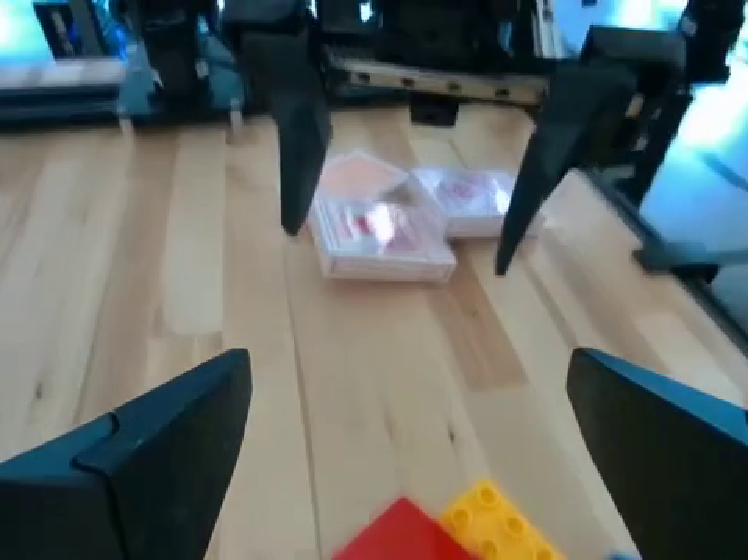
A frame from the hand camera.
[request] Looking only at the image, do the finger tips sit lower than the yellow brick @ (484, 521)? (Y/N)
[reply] N.
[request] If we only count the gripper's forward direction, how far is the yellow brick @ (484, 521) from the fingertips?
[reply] 2.9 in.
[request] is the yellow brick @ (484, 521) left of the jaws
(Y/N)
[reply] N.
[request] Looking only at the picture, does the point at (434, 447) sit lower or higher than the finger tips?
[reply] Lower.
